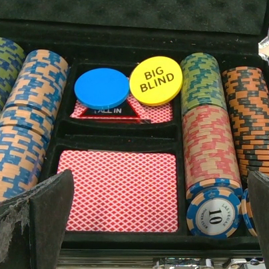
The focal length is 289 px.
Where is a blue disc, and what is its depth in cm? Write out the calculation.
Location: (100, 88)
Opposite edges: (74, 89), (128, 89)
Span in the image = 128 - 74 = 54 px
Real span ≈ 4.9 cm
Distance = focal length · real span / span in the image = 289 · 4.9 / 54 = 26.2 cm
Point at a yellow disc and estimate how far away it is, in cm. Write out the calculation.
Location: (156, 80)
Opposite edges: (137, 100), (175, 61)
Span in the image = √((175 - 137)² + (100 - 61)²) = 54 px
Real span ≈ 5.1 cm
Distance = focal length · real span / span in the image = 289 · 5.1 / 54 = 27.3 cm
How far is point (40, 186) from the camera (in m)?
0.12
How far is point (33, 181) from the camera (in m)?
0.20
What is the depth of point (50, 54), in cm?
25.6
